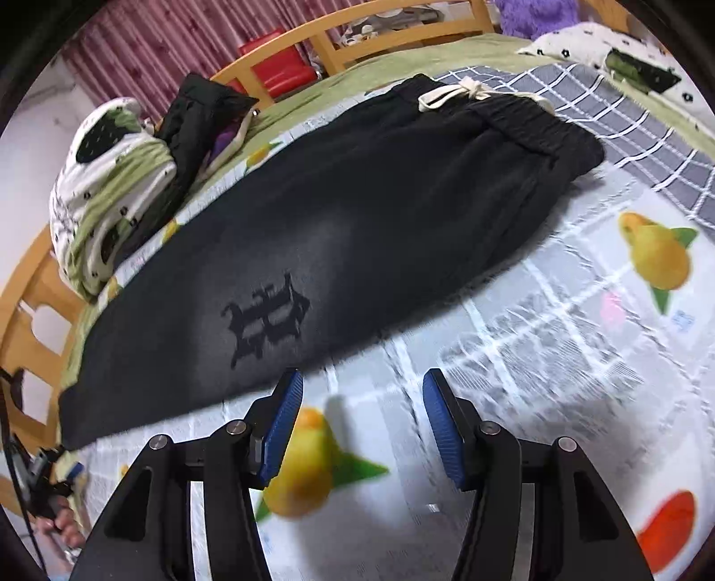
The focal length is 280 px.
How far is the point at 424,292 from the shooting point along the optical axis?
0.451ft

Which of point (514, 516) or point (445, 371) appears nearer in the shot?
point (514, 516)

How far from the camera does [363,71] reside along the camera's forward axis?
59.6 centimetres

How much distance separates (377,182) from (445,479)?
0.19m

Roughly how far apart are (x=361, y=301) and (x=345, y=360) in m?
0.03

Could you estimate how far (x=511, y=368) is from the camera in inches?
4.33

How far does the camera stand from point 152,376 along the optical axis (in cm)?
20.3

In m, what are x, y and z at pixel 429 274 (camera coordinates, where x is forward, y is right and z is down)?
(0.140, 0.035, -0.016)

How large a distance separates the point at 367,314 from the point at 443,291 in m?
0.04

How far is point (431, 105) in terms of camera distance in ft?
0.73

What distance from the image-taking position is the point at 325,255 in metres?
0.17

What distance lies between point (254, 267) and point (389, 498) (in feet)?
0.58

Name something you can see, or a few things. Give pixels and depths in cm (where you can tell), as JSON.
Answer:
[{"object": "dark emblem", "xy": [268, 319], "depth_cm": 16.8}, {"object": "pants", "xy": [357, 215], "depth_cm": 18.0}, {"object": "white drawstring", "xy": [456, 93], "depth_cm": 20.3}, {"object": "wooden rail", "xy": [27, 322]}, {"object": "spotted pillow", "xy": [594, 45]}]

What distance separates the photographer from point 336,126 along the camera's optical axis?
32.0cm

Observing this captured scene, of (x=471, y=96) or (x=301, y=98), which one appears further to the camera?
(x=301, y=98)

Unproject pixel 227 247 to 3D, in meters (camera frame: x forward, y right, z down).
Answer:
(0.228, -0.124, -0.052)

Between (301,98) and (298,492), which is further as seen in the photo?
(301,98)

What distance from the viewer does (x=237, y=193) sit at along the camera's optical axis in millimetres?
346
